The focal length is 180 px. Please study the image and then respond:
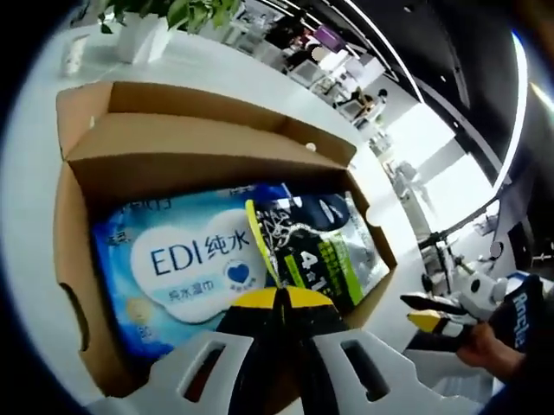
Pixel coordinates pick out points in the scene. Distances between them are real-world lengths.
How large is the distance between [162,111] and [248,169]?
0.16m

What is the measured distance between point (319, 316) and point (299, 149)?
0.21 metres

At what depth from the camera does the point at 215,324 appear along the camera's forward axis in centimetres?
10.3

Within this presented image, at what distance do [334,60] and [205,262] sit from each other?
14.991ft

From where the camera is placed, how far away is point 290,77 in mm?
2143

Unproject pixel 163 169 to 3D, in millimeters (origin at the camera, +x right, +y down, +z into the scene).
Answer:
(-77, -24, 98)

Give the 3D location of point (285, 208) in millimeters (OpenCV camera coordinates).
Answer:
(1, 2, 151)

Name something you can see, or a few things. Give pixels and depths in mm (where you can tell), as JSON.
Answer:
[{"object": "open shoe box", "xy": [69, 226]}, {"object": "blue wipes pack", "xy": [183, 258], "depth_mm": 108}, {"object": "dark green-striped pouch", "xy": [324, 247], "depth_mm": 147}]

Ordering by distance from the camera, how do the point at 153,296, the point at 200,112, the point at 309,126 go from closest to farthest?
the point at 153,296 → the point at 200,112 → the point at 309,126

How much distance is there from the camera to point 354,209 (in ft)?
0.64

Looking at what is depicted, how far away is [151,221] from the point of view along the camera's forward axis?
105mm

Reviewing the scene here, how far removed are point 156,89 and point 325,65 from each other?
4.38 metres

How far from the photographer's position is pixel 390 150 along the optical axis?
13.662 feet

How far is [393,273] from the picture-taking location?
0.19m

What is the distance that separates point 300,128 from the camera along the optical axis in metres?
0.29

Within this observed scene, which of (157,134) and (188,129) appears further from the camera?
(188,129)

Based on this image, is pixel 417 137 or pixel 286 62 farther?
pixel 417 137

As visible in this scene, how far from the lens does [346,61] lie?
107.60 inches
